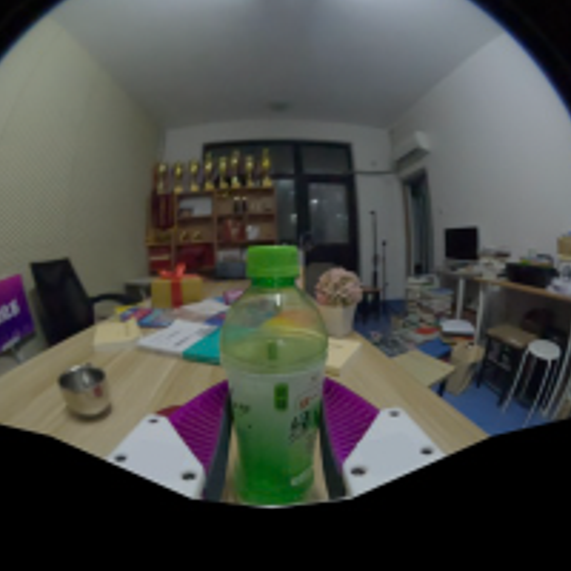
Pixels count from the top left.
(1) In this picture, how far from the camera is the black office chair at 61,298? Answer in a sentence.
Solution: The depth is 1.10 m.
(2) Tell me which of the light wooden table at 124,392 and the orange box at 175,289 is more distant from the lens. Tell me briefly.
Solution: The orange box, by depth.
(3) What distance separates the small round metal cup at 84,392 from the camera? Tell me briefly.
Solution: Looks like 0.21 m.
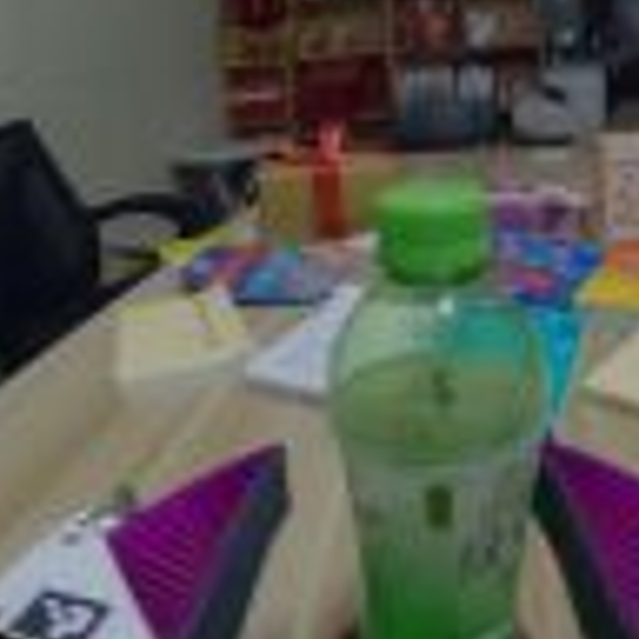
(4) In this picture, how far from the camera is the surface at 249,96? Answer in a sentence.
Solution: The depth is 3.07 m.
(5) Tell me which of the wooden table at 49,435 and the black office chair at 9,229 is more distant from the lens. Tell me briefly.
Solution: The black office chair, by depth.
(6) What distance separates the surface at 276,396 from the camera? Tell me briefly.
Solution: Looks like 0.48 m.
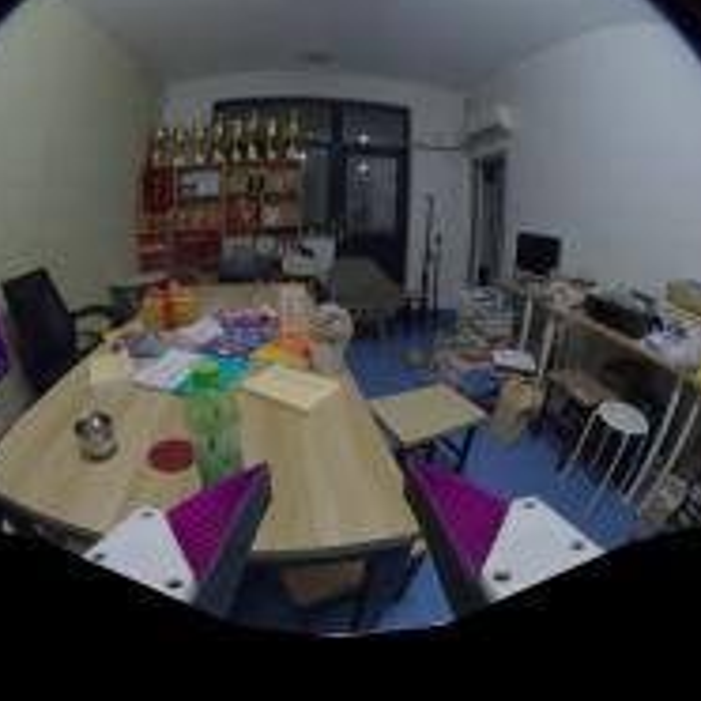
(7) In this picture, how far from the camera is the cluttered wooden counter at 314,465? Answer in a sentence.
Solution: The depth is 0.49 m.
(8) Tell me which of the surface at 130,344 and the small metal cup at 92,435 is more distant from the lens. Tell me briefly.
Solution: The surface at 130,344, by depth.
(9) What distance separates the surface at 284,374 from the camera? Tell me briefly.
Solution: Looks like 0.75 m.
